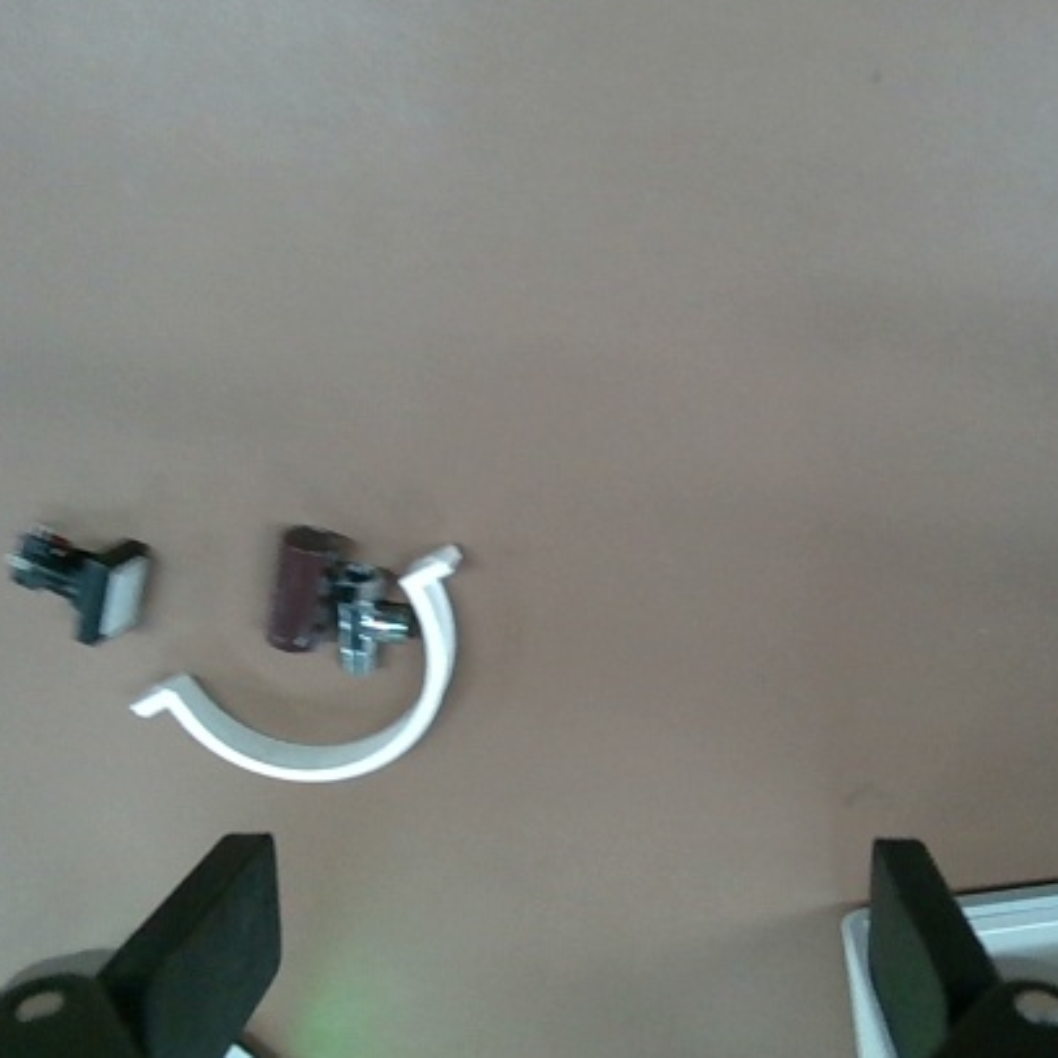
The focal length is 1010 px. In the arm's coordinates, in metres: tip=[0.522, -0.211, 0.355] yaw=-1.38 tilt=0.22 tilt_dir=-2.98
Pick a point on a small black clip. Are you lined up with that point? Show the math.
Small black clip: at (89, 580)
Going straight down, the gripper lands at: (619, 418)
Error right in the picture: about -0.271 m
Error up in the picture: about -0.073 m
Picture right, in the arm's axes = (cos(yaw), sin(yaw)) = (cos(-1.38), sin(-1.38)) = (0.190, -0.982)
Picture up, in the arm's axes = (-sin(yaw), cos(yaw)) = (0.982, 0.190)
Move = error right * picture right + error up * picture up = -0.271 * (0.190, -0.982) + (-0.073) * (0.982, 0.190) = (-0.123, 0.252) m
New position = tip + move = (0.522, -0.211) + (-0.123, 0.252) = (0.399, 0.041) m
Distance to move = sqrt((-0.123)^2 + 0.252^2) = 0.280 m
Lined up (within 0.02 m)? 0.280 >= 0.02, so no
